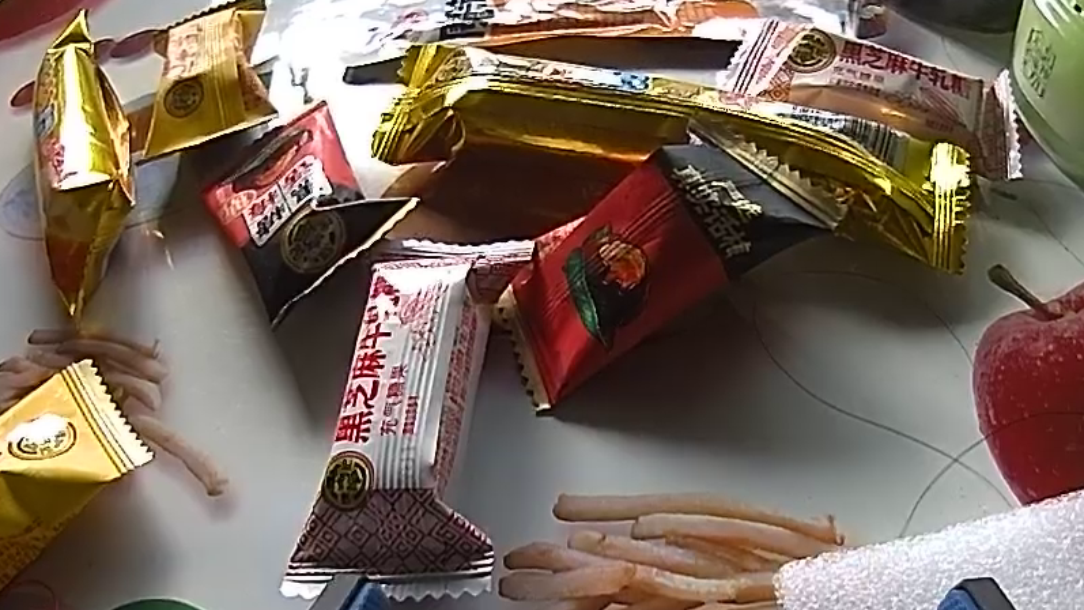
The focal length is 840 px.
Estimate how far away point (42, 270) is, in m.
0.171
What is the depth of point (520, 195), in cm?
18.2
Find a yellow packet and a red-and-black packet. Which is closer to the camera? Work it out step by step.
Yellow packet: at (17, 485), depth ≈ 11.8 cm
Red-and-black packet: at (697, 214), depth ≈ 14.5 cm
Depths: 11.8 < 14.5
Answer: yellow packet
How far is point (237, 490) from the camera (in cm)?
13.8
